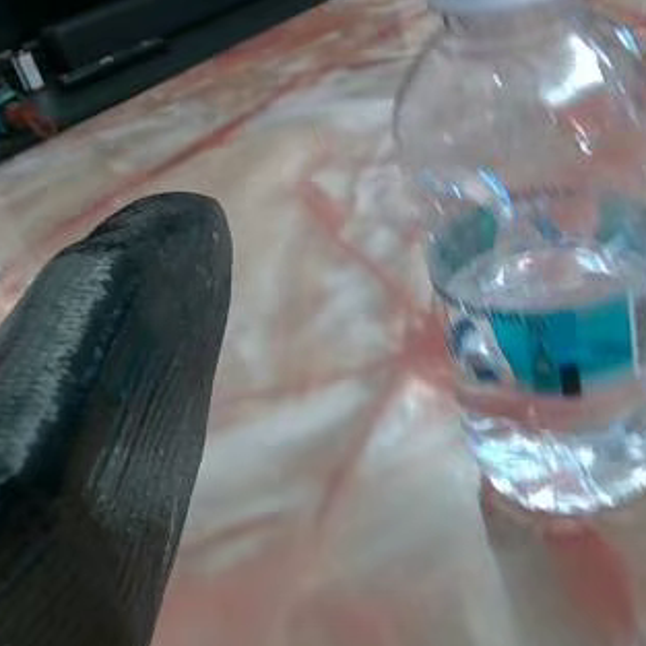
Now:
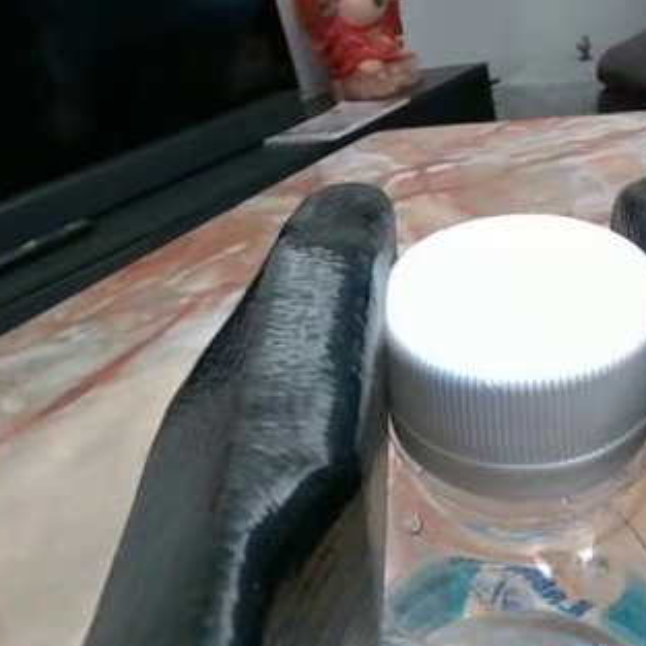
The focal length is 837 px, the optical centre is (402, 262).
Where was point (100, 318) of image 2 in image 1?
[199, 96]
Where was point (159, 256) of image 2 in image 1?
[253, 45]
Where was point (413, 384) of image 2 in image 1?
moved
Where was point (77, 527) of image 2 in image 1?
hidden
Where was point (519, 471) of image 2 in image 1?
moved
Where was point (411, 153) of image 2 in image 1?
out of view
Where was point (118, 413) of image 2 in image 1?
[231, 170]
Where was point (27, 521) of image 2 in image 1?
hidden
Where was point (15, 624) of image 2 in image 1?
hidden
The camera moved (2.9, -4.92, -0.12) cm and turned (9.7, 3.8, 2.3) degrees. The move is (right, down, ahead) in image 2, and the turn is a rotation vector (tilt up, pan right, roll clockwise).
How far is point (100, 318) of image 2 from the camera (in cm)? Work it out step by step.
Same point in image 1: (199, 96)
Lens distortion: small
Without the rotation = (199, 96) rotated by (-9.7, -3.8, -2.3) degrees = (140, 247)
Shift in y = 247 - 318 = -71 px
Pixels from centre = 247 - 262 = -15 px
Depth = (focal length * move down - pixels from centre * move ahead) / shift = (837 * (-4.92) - (-15) * (-0.12)) / (-71) = (-4118.04 - 1.8) / (-71) = -4119.84 / (-71) = 58.0 cm
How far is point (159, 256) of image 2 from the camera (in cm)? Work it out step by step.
Same point in image 1: (253, 45)
Lens distortion: small
Without the rotation = (253, 45) rotated by (-9.7, -3.8, -2.3) degrees = (194, 196)
Shift in y = 196 - 256 = -60 px
Pixels from centre = 196 - 262 = -66 px
Depth = (focal length * move down - pixels from centre * move ahead) / shift = (837 * (-4.92) - (-66) * (-0.12)) / (-60) = (-4118.04 - 7.92) / (-60) = -4125.96 / (-60) = 68.8 cm
